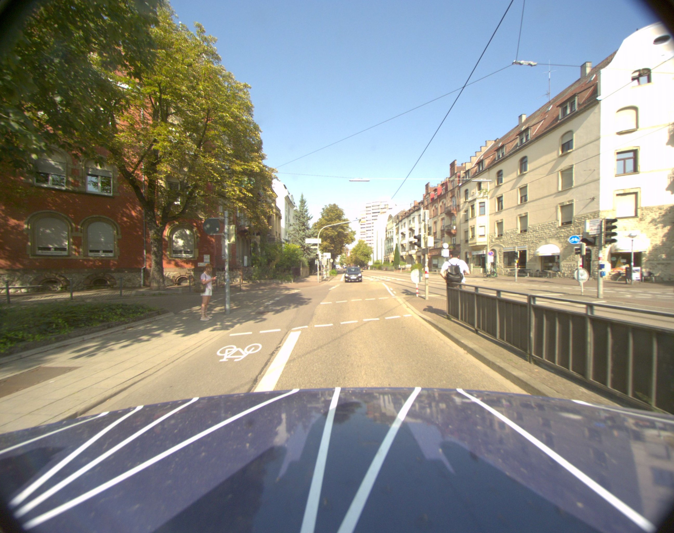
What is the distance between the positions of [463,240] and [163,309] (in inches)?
1663

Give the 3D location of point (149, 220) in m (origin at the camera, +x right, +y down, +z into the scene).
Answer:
(-11.07, -2.85, 13.91)

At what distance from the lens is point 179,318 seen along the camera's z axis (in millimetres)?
8174

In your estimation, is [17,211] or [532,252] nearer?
[17,211]

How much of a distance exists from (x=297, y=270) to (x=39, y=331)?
2106 centimetres

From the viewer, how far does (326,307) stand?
387 inches

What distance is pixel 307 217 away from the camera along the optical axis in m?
37.2

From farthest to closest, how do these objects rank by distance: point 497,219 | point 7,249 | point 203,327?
point 497,219
point 7,249
point 203,327

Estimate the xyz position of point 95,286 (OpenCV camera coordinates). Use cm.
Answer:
(-1571, 112, 1528)

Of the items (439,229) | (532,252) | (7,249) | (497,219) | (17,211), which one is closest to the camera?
(17,211)

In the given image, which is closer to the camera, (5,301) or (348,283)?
(5,301)

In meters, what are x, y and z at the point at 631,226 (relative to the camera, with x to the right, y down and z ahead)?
(23.50, -3.46, 18.99)

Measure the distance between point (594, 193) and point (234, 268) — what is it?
1224 inches

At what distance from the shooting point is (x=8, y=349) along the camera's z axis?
3953 mm

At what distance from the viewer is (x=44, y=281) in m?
13.7

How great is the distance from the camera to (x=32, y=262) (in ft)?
44.2

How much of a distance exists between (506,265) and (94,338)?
37.2 metres

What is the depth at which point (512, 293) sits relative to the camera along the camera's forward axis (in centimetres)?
1316

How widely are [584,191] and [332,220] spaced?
2987 centimetres

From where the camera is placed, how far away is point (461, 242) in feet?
134

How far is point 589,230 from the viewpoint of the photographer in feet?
33.1

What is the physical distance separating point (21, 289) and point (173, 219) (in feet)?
28.4
